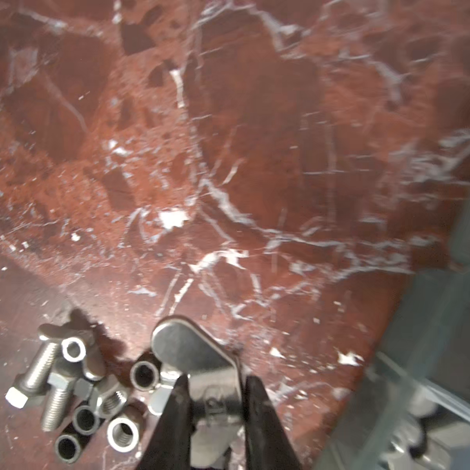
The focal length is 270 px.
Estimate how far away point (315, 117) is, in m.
0.19
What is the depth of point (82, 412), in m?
0.19
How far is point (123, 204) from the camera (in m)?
0.20
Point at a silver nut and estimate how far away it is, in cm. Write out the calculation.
Pixel: (108, 398)
Edges: (96, 384), (120, 410)
Size in the image = √((120 − 96)² + (410 − 384)²) = 35 px
Physical size ≈ 2.6 cm
Distance = focal length × physical size ÷ size in the image = 270 × 2.6 ÷ 35 = 20.1 cm
